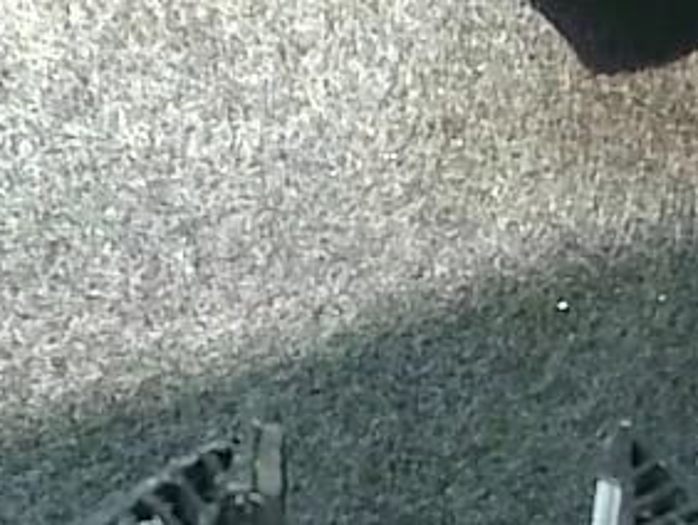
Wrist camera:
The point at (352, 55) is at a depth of 5.8 inches.
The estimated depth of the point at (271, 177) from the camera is 5.7 inches.
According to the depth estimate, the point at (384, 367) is 5.6 inches from the camera.
